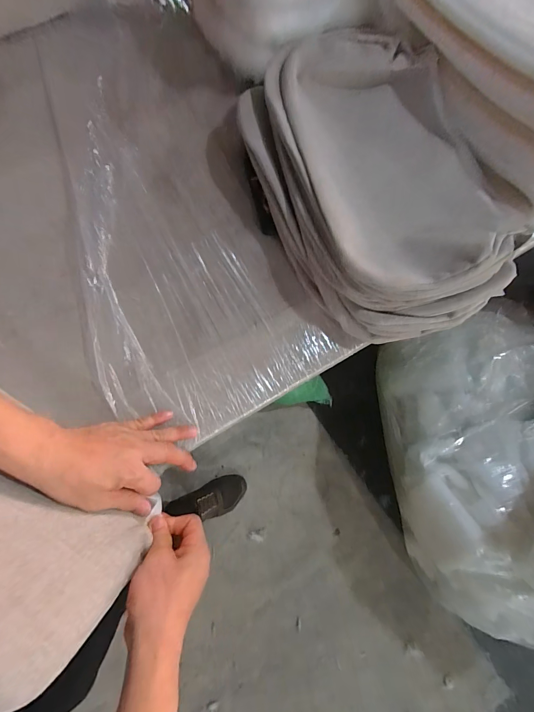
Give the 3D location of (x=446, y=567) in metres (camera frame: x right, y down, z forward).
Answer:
(0.446, 0.526, 0.819)

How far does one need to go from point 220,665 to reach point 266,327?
1089 millimetres

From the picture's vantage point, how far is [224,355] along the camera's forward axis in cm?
47.8

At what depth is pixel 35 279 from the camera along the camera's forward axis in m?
0.508

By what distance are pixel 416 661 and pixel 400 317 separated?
110.3 centimetres

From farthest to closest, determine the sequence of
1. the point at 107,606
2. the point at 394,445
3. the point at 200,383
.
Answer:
1. the point at 394,445
2. the point at 200,383
3. the point at 107,606

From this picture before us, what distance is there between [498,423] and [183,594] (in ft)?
2.761

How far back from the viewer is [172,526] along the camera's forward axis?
39.7cm

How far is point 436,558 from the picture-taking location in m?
0.842

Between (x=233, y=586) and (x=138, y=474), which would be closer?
(x=138, y=474)

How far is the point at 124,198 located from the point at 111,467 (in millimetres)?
446

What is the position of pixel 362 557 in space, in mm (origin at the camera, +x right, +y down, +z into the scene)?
(314, 659, 1079)

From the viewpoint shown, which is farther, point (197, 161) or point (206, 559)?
point (197, 161)

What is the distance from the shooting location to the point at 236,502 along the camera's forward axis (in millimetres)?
1087

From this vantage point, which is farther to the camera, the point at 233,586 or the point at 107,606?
the point at 233,586

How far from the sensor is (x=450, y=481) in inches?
31.33

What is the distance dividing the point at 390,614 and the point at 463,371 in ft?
2.527

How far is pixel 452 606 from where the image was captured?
2.934 ft

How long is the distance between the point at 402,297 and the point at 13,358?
21.27 inches

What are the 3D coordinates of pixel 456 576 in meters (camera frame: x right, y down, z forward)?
(0.466, 0.540, 0.808)

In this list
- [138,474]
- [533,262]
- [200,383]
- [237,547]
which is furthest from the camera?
[533,262]

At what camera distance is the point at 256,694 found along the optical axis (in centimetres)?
98.6

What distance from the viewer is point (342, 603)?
1.014m
